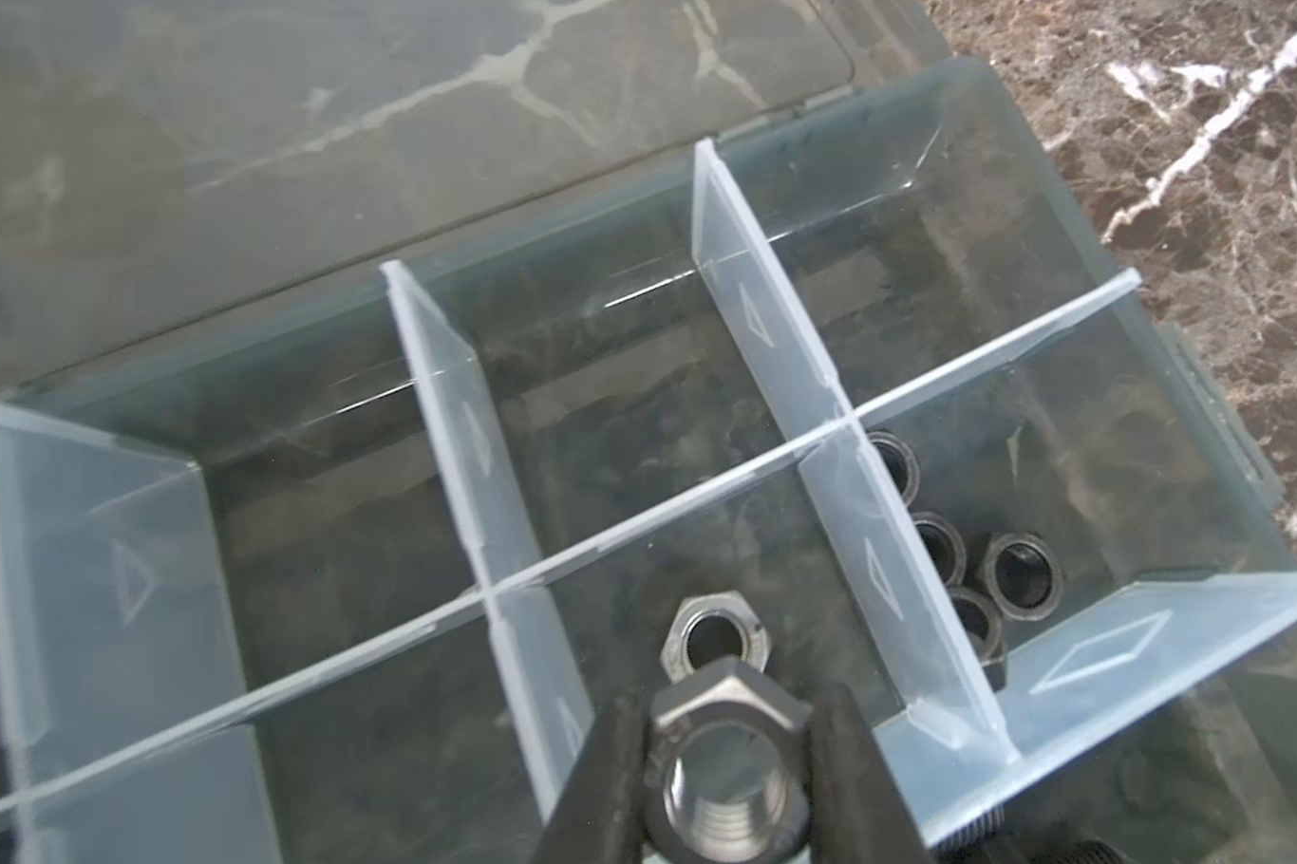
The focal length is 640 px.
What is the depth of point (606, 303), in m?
0.18
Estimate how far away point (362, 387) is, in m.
0.17
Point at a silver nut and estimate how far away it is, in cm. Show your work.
Position in the image: (715, 618)
Edge pixels: (665, 641), (765, 628)
Size in the image = √((765 − 665)² + (641 − 628)²) = 101 px
True size ≈ 2.3 cm
Distance from the camera = focal length × true size ÷ size in the image = 640 × 2.3 ÷ 101 = 14.6 cm
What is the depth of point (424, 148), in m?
0.20
